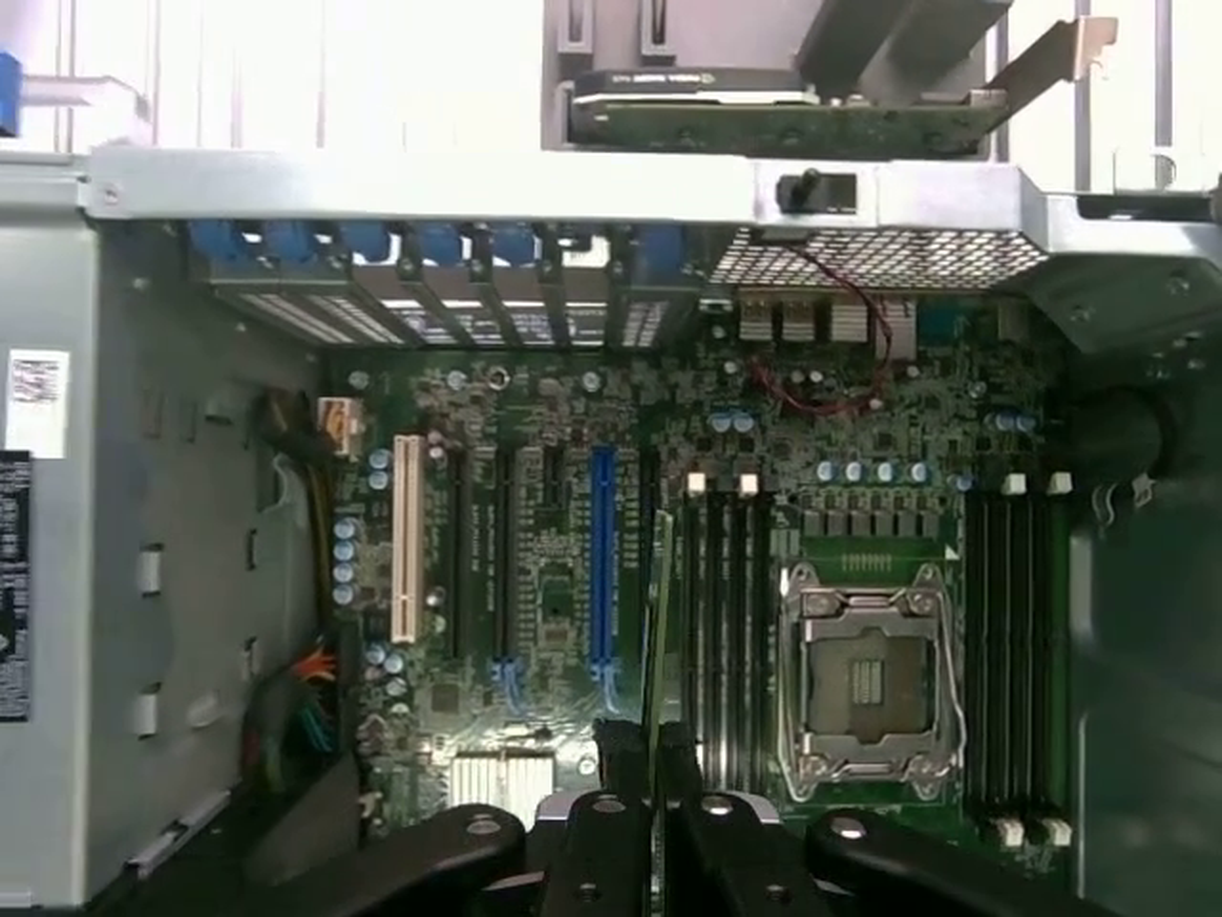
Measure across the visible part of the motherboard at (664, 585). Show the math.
Real size ≈ 31.7 cm
Opposite edges: (333, 585), (1064, 585)
Size in the image = 1064 − 333 = 731 px
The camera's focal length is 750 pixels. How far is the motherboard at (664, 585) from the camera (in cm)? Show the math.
Depth = focal length × real size / size in the image = 750 × 31.7 / 731 = 32.5 cm
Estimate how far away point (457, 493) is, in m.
0.316
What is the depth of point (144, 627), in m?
0.200
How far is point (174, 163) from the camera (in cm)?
17.4
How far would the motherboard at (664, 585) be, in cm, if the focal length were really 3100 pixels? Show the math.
Depth = focal length × real size / size in the image = 3100 × 31.7 / 731 = 134.4 cm
